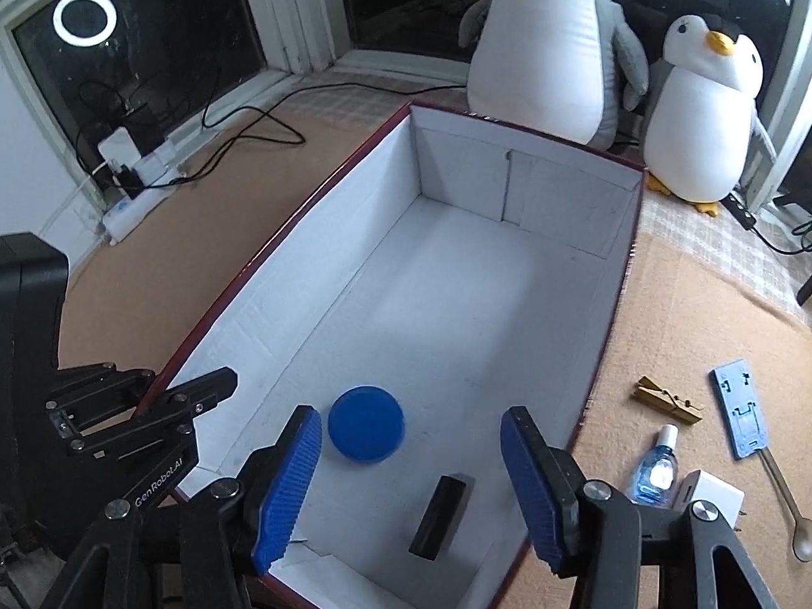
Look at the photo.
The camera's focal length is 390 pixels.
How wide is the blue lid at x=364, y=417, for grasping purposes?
4.8 centimeters
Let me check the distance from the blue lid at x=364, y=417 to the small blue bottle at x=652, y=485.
19.3 centimeters
